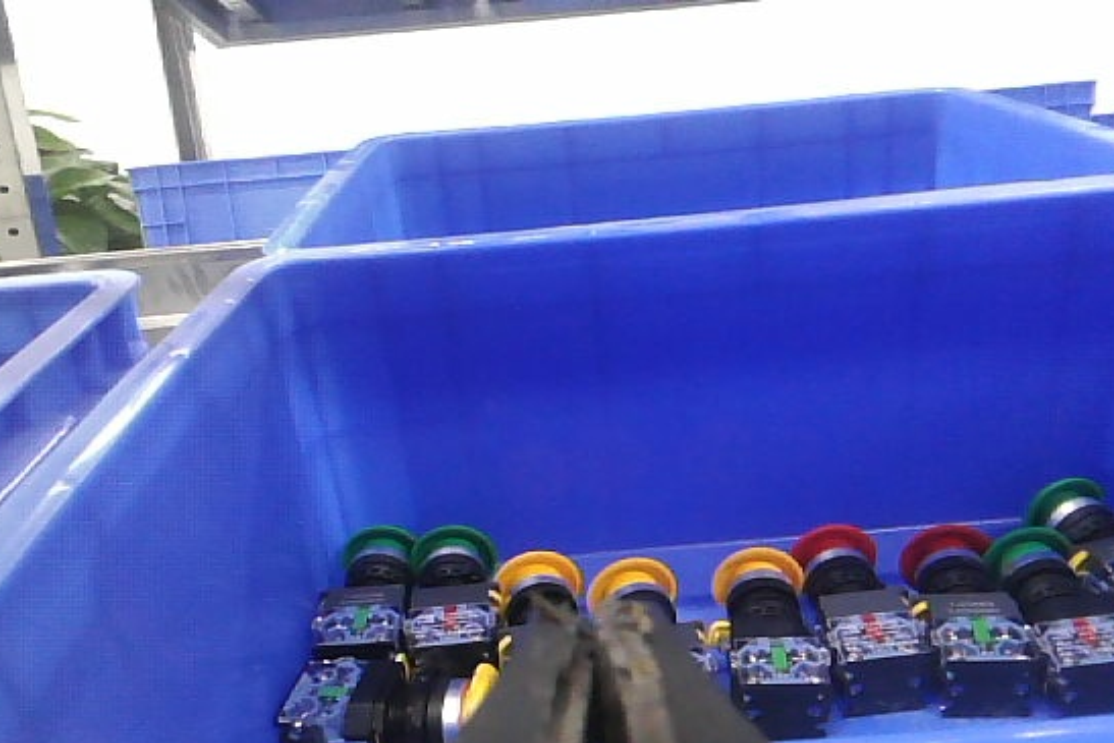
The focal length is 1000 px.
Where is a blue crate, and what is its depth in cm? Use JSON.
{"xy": [858, 147], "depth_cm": 72.6}
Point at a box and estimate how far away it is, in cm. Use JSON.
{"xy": [33, 351], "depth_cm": 33.6}
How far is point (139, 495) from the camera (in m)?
0.27
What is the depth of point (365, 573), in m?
0.43
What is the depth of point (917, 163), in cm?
72.9
